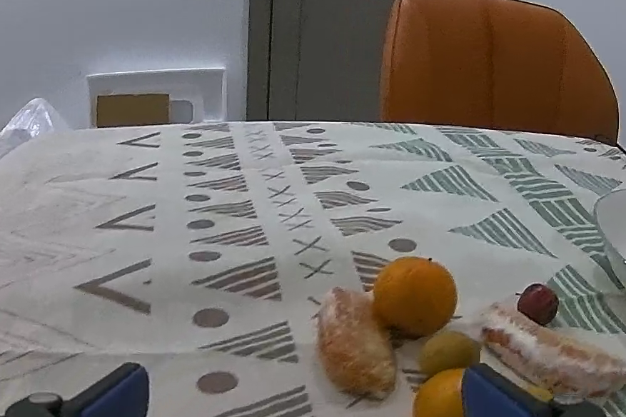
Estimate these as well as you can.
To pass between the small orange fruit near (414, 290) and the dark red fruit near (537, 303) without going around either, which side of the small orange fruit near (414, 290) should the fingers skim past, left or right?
right
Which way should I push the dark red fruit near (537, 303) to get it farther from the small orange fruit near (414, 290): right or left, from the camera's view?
right
